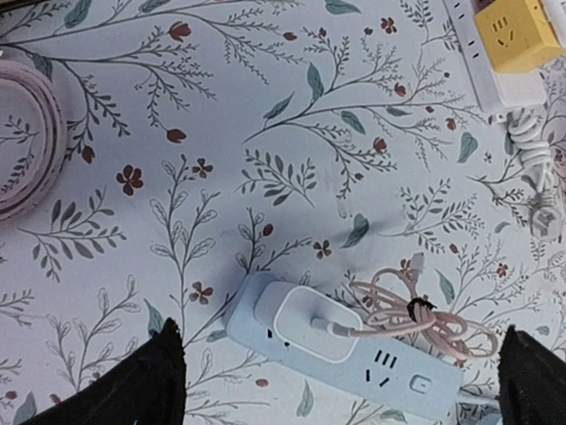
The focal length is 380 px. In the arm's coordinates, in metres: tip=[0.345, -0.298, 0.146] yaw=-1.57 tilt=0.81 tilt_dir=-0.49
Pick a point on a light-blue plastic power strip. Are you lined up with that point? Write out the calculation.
Light-blue plastic power strip: at (402, 381)
Where the gripper would land if lowered straight down: (266, 315)
Gap right in the image ≈ 0.098 m
Gap up in the image ≈ -0.057 m
Image right, in the arm's axes = (cos(yaw), sin(yaw)) = (cos(-1.57), sin(-1.57)) = (0.001, -1.000)
Image up, in the arm's axes = (-sin(yaw), cos(yaw)) = (1.000, 0.001)
Move = gap right × image right + gap up × image up = 0.098 × (0.001, -1.000) + (-0.057) × (1.000, 0.001) = (-0.057, -0.098) m
Target = tip + move = (0.345, -0.298) + (-0.057, -0.098) = (0.288, -0.396) m
Length of the move = √((-0.057)² + (-0.098)²) = 0.113 m
Lined up (within 0.02 m)? 0.113 ≥ 0.02, so no
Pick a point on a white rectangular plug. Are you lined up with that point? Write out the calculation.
White rectangular plug: at (316, 322)
Where the gripper would land if lowered straight down: (266, 315)
Gap right in the image ≈ 0.021 m
Gap up in the image ≈ -0.003 m
Image right, in the arm's axes = (cos(yaw), sin(yaw)) = (cos(-1.57), sin(-1.57)) = (0.001, -1.000)
Image up, in the arm's axes = (-sin(yaw), cos(yaw)) = (1.000, 0.001)
Move = gap right × image right + gap up × image up = 0.021 × (0.001, -1.000) + (-0.003) × (1.000, 0.001) = (-0.003, -0.021) m
Target = tip + move = (0.345, -0.298) + (-0.003, -0.021) = (0.342, -0.319) m
Length of the move = √((-0.003)² + (-0.021)²) = 0.021 m
Lined up (within 0.02 m)? 0.021 ≥ 0.02, so no
